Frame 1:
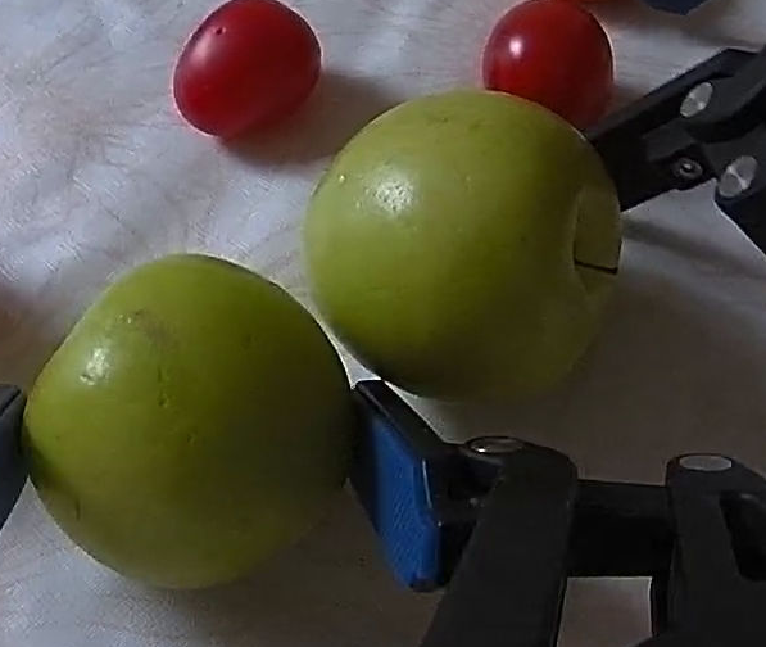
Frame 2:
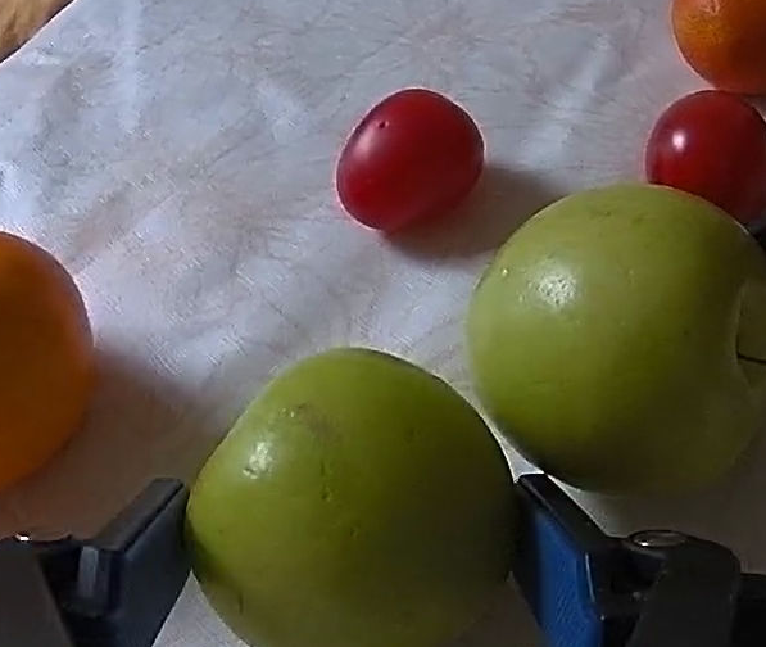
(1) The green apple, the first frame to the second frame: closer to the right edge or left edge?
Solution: Right edge.
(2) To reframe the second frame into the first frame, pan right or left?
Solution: Right.
